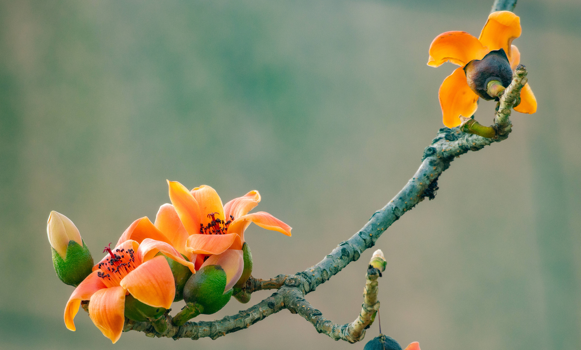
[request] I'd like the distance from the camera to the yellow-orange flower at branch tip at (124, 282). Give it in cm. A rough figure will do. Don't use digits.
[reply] thirty-two centimetres
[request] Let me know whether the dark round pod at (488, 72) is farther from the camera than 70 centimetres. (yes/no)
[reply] no
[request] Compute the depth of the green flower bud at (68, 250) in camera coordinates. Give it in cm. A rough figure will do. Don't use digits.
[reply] thirty-six centimetres
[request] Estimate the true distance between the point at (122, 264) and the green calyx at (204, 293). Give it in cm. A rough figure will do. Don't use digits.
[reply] six centimetres
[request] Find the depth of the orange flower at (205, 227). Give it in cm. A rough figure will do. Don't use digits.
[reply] forty-one centimetres
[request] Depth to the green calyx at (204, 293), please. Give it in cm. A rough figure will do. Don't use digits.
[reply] thirty-six centimetres
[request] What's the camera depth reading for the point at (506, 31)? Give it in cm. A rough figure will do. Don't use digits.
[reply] forty-five centimetres
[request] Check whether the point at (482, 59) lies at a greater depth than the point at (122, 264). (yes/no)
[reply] yes
